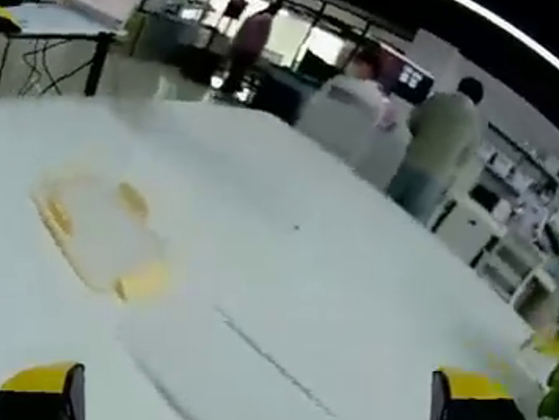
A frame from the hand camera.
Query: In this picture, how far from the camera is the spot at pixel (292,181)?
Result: 73.2 cm
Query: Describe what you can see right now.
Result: A blurry, tilted view shows a see-through object with yellow parts on a pale surface, with a few people in the room behind it.
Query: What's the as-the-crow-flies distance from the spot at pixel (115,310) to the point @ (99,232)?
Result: 10.5 cm
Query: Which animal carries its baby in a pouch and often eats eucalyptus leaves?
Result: A koala
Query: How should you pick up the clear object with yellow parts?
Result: Grip it gently by its edges and lift it slowly, in case it is light or fragile.
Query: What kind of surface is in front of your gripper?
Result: A pale, whitish tabletop
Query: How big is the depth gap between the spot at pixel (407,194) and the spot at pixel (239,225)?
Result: 199.2 cm
